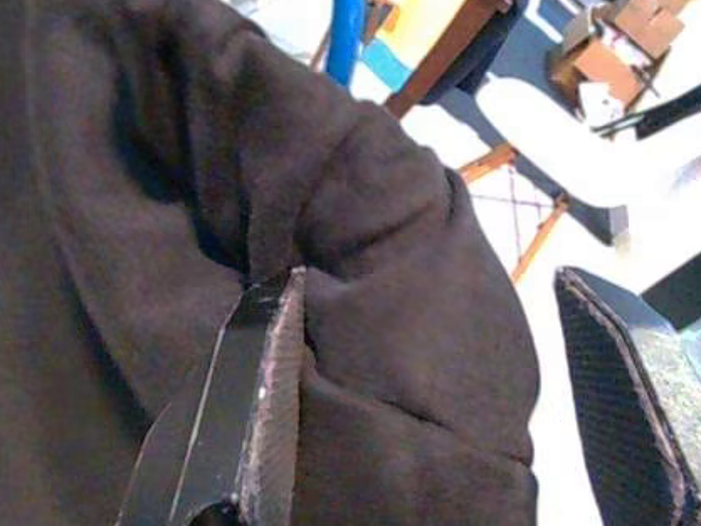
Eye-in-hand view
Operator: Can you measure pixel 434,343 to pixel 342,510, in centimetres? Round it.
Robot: 3 cm
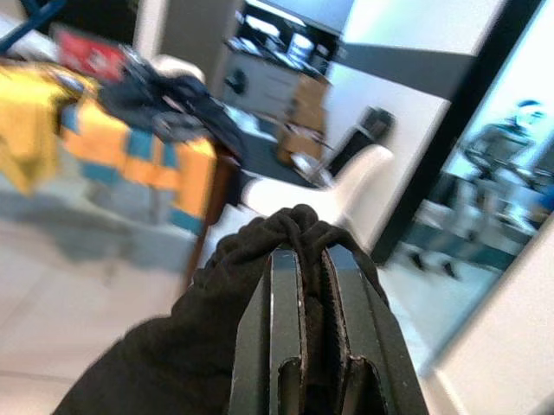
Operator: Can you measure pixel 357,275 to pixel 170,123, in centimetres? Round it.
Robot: 77 cm
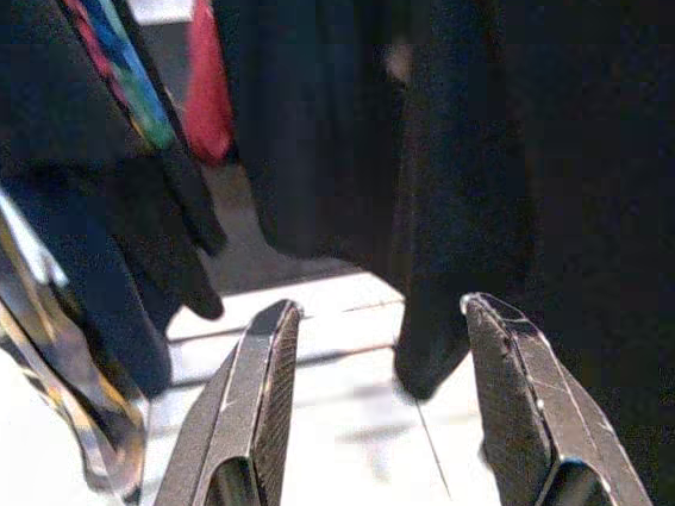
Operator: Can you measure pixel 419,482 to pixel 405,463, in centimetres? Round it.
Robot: 4 cm
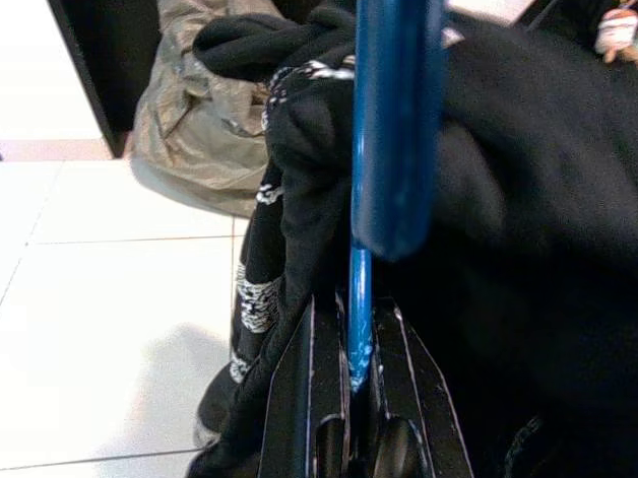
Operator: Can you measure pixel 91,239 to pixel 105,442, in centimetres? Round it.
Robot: 49 cm
